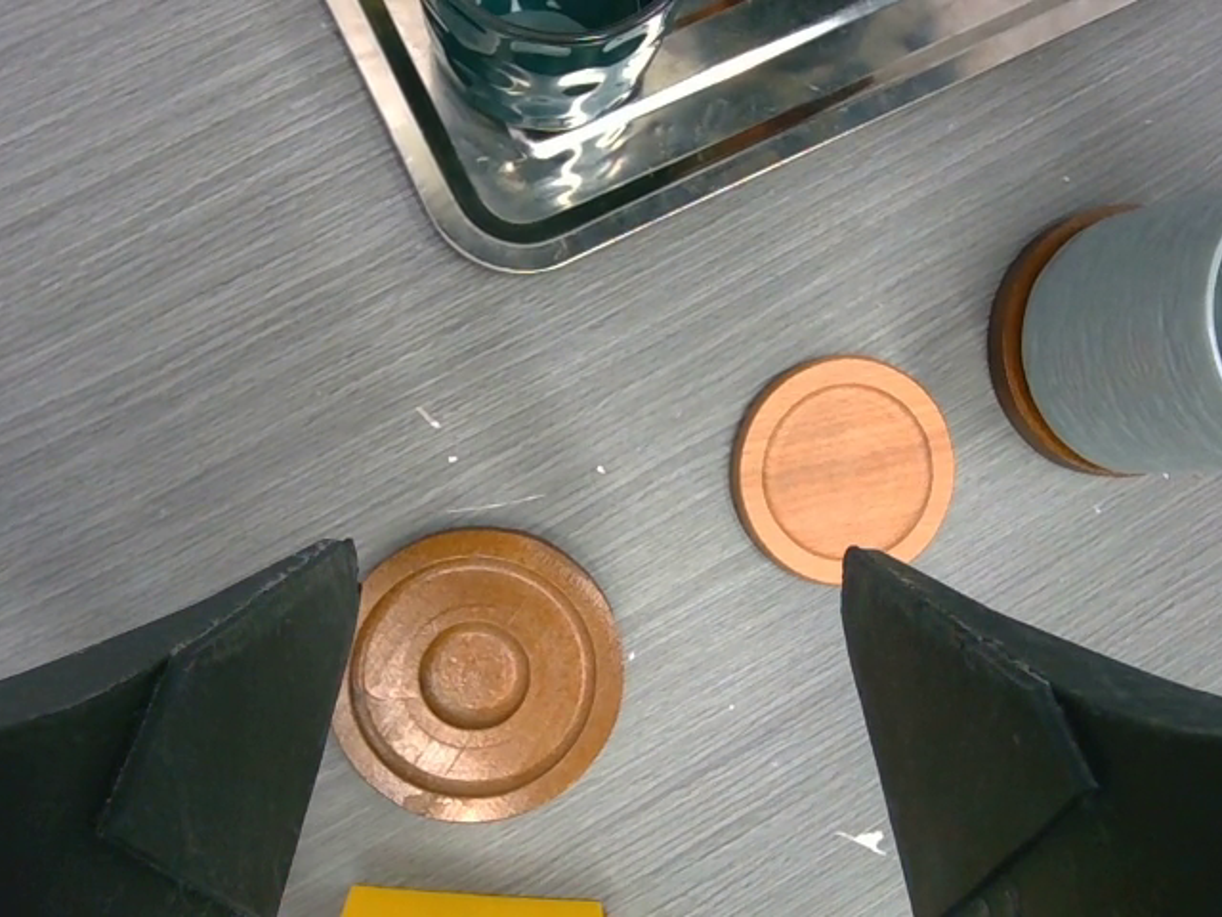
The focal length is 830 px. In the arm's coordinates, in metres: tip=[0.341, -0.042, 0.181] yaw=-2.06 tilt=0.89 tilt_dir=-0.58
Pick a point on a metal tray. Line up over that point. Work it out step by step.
Metal tray: at (776, 71)
Where the gripper would land: (555, 514)
Offset right in the image ≈ 0.085 m
Offset up in the image ≈ 0.171 m
Image right, in the arm's axes = (cos(yaw), sin(yaw)) = (cos(-2.06), sin(-2.06)) = (-0.470, -0.883)
Image up, in the arm's axes = (-sin(yaw), cos(yaw)) = (0.883, -0.470)
Move = offset right * image right + offset up * image up = 0.085 * (-0.470, -0.883) + 0.171 * (0.883, -0.470) = (0.111, -0.155) m
Goal = tip + move = (0.341, -0.042) + (0.111, -0.155) = (0.452, -0.197) m
Length of the move = sqrt(0.111^2 + (-0.155)^2) = 0.191 m
Already lined up (within 0.02 m)? 0.191 >= 0.02, so no
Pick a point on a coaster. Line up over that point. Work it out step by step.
Coaster: at (478, 705)
Where the gripper would land: (555, 514)
Offset right in the image ≈ -0.029 m
Offset up in the image ≈ -0.071 m
Image right, in the arm's axes = (cos(yaw), sin(yaw)) = (cos(-2.06), sin(-2.06)) = (-0.470, -0.883)
Image up, in the arm's axes = (-sin(yaw), cos(yaw)) = (0.883, -0.470)
Move = offset right * image right + offset up * image up = -0.029 * (-0.470, -0.883) + (-0.071) * (0.883, -0.470) = (-0.049, 0.059) m
Goal = tip + move = (0.341, -0.042) + (-0.049, 0.059) = (0.292, 0.017) m
Length of the move = sqrt((-0.049)^2 + 0.059^2) = 0.077 m
Already lined up (within 0.02 m)? 0.077 >= 0.02, so no
